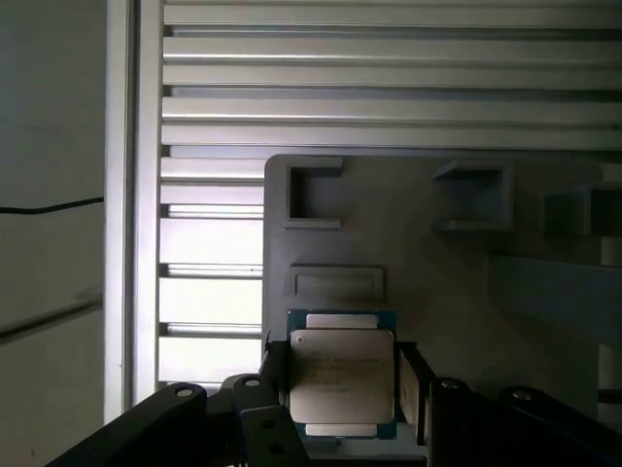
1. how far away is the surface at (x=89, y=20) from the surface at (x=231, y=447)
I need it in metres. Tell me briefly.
Just about 1.341 metres.
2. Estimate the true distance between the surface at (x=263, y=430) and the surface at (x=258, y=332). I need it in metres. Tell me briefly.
Just about 0.169 metres.
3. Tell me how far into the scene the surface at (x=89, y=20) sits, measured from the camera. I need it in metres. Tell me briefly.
The surface at (x=89, y=20) sits about 1.087 metres away.
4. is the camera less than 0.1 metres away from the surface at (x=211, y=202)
No.
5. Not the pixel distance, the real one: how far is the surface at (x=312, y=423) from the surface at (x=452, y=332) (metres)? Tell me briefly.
That's roughly 0.130 metres.
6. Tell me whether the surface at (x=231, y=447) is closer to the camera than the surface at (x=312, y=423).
Yes.
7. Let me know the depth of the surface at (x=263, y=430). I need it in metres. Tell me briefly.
0.090 metres or so.
